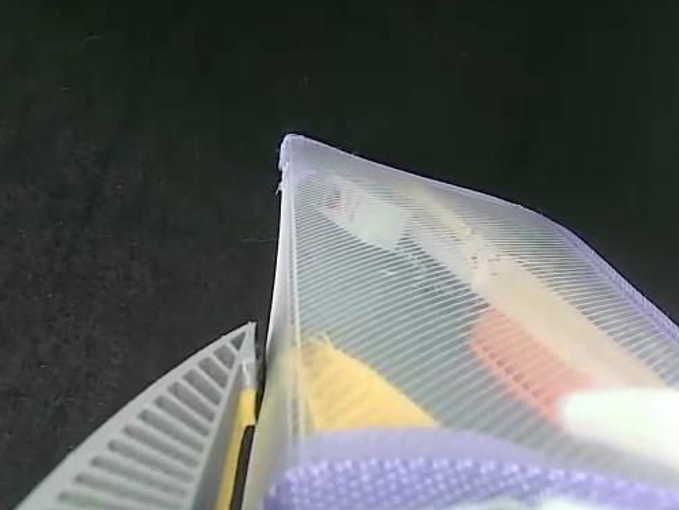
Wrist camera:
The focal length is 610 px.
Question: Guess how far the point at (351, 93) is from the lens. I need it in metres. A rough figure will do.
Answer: The point at (351, 93) sits about 0.29 m away.

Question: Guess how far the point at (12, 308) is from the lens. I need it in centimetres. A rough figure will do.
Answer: It's 27 cm away.

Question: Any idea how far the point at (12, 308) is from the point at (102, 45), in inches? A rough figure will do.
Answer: Straight line: 5 in.

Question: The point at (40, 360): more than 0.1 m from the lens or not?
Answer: yes

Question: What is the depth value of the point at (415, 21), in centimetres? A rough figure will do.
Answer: About 29 cm from the camera.

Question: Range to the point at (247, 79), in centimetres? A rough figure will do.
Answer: Its depth is about 28 cm.

